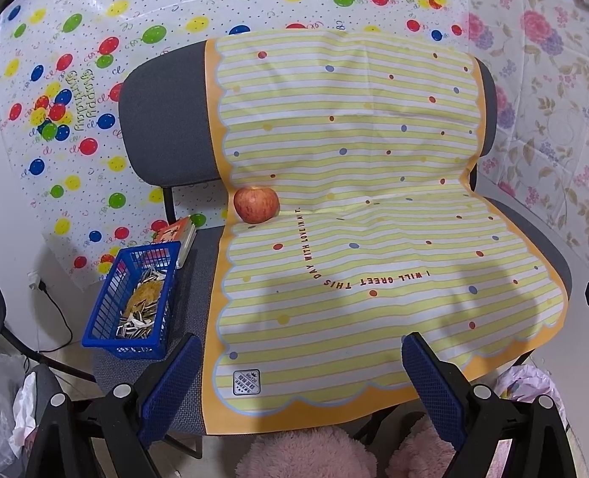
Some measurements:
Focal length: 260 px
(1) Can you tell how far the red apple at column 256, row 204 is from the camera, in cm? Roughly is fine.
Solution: 45 cm.
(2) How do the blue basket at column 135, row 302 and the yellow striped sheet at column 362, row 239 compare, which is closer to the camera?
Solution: The blue basket.
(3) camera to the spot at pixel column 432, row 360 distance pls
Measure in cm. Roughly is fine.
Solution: 8 cm.
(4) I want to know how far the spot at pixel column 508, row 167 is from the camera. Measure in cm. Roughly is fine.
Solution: 60 cm.
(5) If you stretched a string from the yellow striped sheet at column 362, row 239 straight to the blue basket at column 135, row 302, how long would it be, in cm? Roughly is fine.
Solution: 35 cm.
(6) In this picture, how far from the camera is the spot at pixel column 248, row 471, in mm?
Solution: 204 mm.
